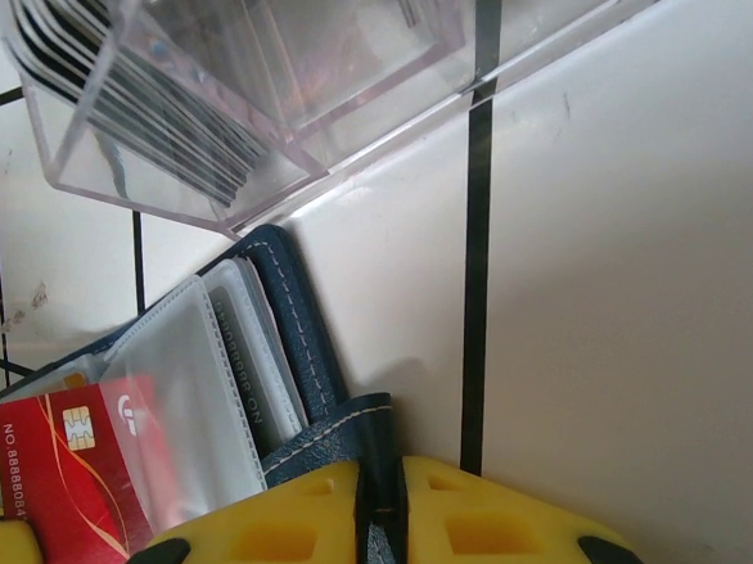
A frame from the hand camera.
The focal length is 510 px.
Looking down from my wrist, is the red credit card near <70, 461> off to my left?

yes

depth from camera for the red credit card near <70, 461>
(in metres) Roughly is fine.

0.14 metres

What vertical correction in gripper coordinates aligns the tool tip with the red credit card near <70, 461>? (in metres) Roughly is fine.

down by 0.03 metres

